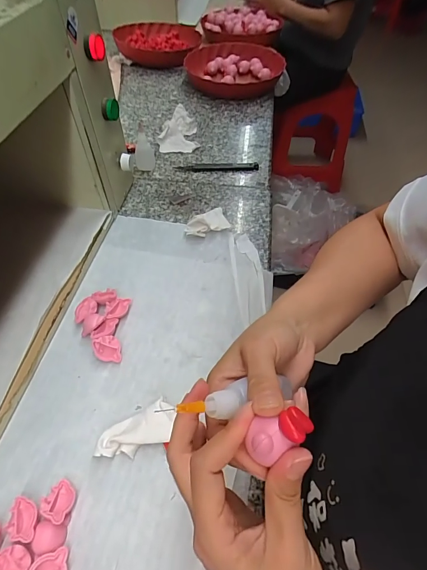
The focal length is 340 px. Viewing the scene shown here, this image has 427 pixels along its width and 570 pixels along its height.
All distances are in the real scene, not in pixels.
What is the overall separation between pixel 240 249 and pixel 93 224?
0.723 ft

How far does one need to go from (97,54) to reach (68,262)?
25.9 cm

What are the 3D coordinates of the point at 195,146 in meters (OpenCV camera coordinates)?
(-0.036, -0.282, 0.699)

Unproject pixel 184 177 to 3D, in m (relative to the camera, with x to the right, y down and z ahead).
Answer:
(-0.054, -0.200, 0.639)

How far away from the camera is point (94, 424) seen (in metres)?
0.357

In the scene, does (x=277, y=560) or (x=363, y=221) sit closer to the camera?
(x=277, y=560)

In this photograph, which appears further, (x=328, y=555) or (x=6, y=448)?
(x=6, y=448)

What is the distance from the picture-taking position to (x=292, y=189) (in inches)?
61.99

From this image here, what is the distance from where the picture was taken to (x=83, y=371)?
39.6 centimetres

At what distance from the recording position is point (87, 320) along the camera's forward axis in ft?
1.378

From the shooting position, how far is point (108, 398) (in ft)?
1.232

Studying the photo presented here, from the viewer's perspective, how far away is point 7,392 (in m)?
0.362

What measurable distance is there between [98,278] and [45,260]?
71 mm

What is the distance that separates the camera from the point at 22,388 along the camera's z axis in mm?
374

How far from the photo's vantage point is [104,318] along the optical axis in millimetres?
412

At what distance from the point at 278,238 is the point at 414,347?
1.063 metres

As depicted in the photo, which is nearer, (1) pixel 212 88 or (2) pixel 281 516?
(2) pixel 281 516

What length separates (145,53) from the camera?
34.89 inches

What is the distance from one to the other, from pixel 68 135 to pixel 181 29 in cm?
75.5

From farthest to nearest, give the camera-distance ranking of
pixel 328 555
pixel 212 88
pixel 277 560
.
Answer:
1. pixel 212 88
2. pixel 328 555
3. pixel 277 560

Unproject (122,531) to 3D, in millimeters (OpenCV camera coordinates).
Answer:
(-80, 216, 302)

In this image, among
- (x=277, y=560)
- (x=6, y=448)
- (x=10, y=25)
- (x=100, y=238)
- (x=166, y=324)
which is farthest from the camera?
(x=100, y=238)

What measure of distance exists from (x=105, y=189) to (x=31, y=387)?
0.951ft
